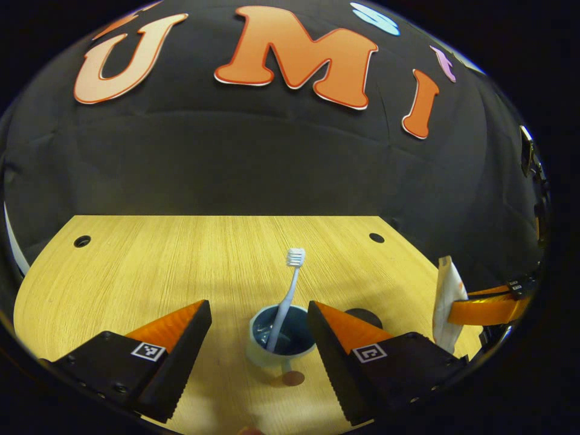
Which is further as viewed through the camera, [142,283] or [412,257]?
[412,257]

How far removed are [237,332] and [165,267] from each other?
20.9 cm

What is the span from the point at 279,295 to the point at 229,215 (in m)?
0.299

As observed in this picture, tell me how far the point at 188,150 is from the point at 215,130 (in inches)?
3.26

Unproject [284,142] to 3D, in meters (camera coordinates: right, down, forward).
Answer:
(-0.009, -0.208, 0.439)

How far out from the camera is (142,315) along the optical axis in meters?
0.209

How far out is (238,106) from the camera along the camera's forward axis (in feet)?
1.165

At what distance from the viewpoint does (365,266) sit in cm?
44.2

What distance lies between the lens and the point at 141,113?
281 millimetres

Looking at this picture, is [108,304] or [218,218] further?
[218,218]

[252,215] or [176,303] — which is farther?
[252,215]

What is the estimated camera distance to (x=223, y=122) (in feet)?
1.207

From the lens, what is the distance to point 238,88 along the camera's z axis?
1.079 ft

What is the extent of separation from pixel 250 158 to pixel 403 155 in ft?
1.714

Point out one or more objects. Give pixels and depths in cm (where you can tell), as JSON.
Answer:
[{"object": "toothbrush", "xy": [287, 295]}, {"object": "small brown disc", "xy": [292, 379]}, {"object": "pale cup", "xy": [280, 343], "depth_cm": 22.2}, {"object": "toothpaste tube", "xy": [445, 302]}]

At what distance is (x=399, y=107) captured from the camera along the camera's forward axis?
1.452 ft

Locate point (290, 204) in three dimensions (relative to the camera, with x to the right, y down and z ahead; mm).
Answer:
(3, -43, 559)

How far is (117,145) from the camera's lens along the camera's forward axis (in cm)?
29.5
